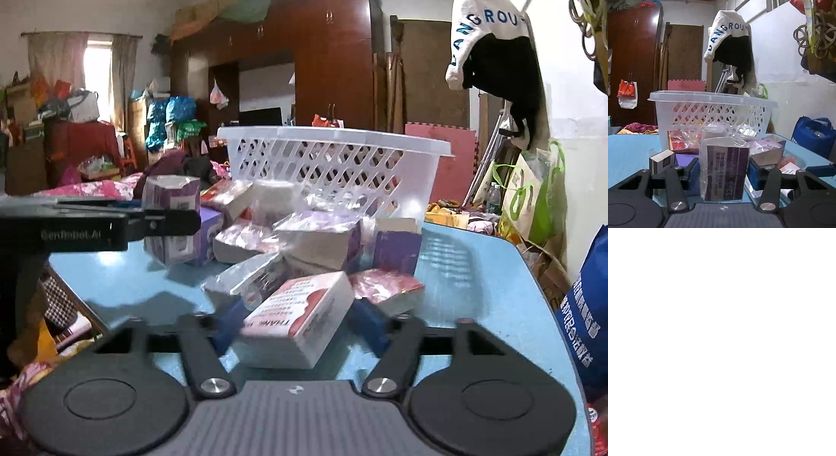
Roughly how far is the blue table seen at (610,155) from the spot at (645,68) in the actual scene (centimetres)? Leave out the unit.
225.6

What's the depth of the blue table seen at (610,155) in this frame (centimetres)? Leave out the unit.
25.3

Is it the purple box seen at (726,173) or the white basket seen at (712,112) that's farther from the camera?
white basket

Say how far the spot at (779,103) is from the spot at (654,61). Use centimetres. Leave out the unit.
201.6

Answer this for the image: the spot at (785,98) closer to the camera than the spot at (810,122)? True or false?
false

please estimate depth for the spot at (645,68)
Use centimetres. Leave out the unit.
211.7

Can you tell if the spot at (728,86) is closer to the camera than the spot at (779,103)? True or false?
false

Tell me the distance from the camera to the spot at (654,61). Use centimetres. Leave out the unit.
217.2

